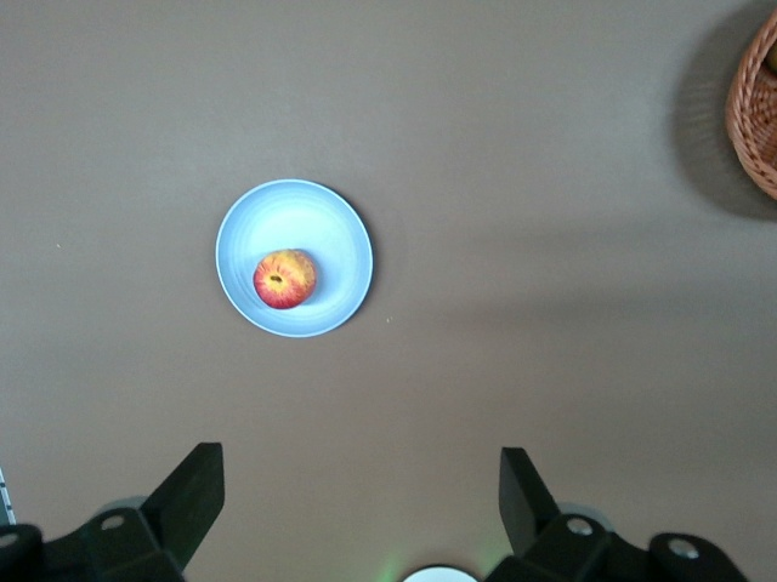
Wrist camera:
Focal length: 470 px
If the apple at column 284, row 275 and the blue plate at column 279, row 215 were each laid flat in a case, which would need the shorter case, the apple or the blue plate at column 279, row 215? -> The apple.
Is a small cleared corner of the counter enough for the apple if it's enough for the blue plate at column 279, row 215? -> Yes.
